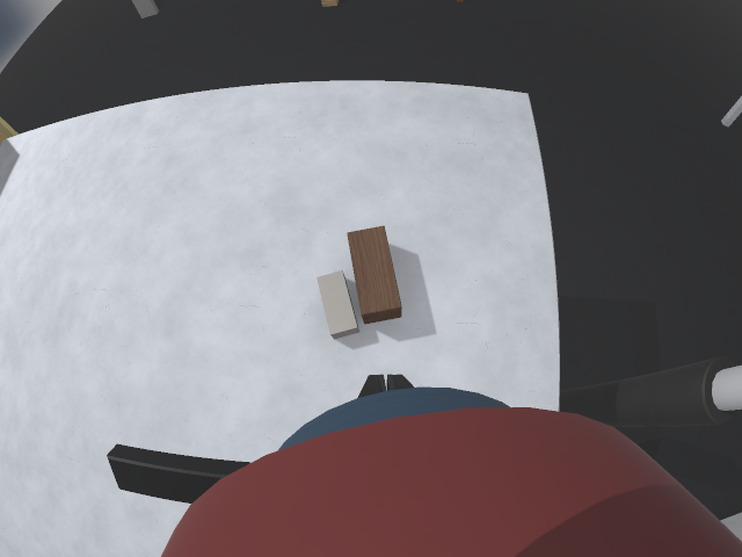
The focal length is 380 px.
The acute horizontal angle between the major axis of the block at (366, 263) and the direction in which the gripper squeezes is 81 deg.
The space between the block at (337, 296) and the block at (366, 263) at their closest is 0.007m.
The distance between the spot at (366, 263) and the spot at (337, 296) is 0.046m.
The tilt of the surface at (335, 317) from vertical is 90 deg.
